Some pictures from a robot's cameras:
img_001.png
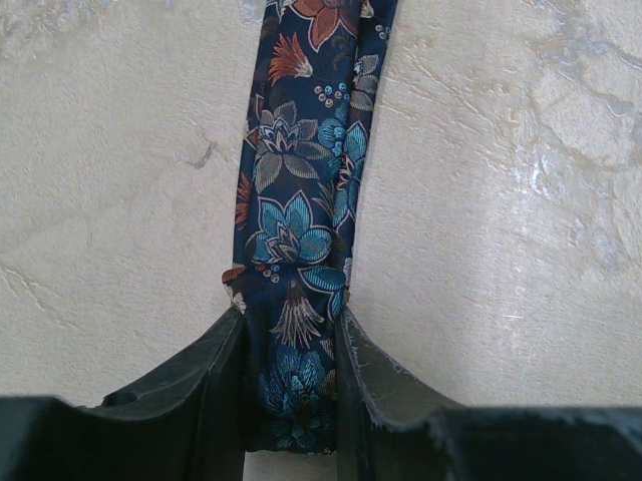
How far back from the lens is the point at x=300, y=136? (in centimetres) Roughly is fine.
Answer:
~16 cm.
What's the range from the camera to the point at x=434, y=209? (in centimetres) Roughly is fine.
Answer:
~16 cm.
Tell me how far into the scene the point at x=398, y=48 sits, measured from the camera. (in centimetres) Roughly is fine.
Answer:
~17 cm.
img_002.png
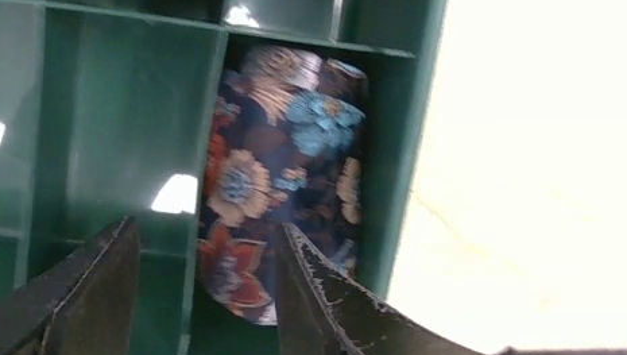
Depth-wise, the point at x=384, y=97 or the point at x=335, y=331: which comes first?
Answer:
The point at x=335, y=331.
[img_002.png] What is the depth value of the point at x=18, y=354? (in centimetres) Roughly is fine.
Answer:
~7 cm.
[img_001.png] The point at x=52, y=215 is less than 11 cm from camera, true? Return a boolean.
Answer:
False
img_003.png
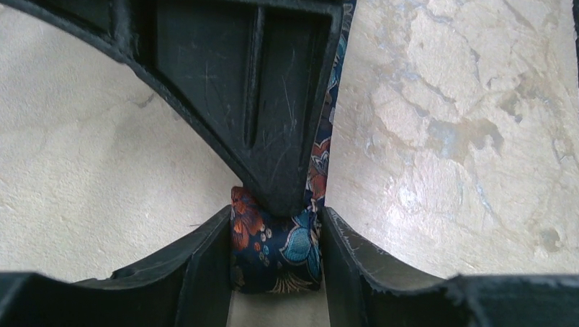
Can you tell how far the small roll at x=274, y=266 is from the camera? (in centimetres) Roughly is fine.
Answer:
~12 cm.
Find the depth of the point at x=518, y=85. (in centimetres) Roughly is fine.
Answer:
~20 cm.
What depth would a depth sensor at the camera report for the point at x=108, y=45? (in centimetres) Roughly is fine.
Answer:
~9 cm.
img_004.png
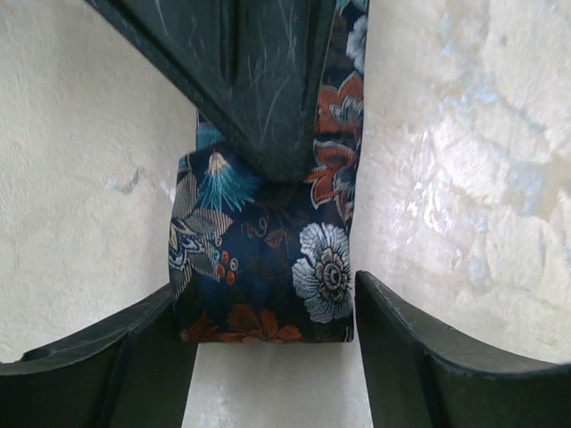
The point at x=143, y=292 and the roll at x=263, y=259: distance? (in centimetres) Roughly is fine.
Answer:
~7 cm.
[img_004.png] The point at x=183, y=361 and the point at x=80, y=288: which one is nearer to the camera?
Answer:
The point at x=183, y=361.
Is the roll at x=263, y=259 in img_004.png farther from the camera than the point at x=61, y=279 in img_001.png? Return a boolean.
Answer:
False
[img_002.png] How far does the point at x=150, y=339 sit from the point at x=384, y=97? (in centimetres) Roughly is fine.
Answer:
~12 cm.
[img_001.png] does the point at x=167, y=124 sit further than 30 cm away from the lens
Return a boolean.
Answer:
False
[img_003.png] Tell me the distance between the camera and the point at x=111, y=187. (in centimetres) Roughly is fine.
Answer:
~15 cm.
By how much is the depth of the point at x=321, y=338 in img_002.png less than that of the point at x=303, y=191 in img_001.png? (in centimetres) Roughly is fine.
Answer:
7 cm.
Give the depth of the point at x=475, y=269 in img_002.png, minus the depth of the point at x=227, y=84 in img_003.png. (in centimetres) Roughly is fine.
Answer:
20 cm.
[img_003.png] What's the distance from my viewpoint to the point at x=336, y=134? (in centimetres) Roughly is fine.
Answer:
~17 cm.
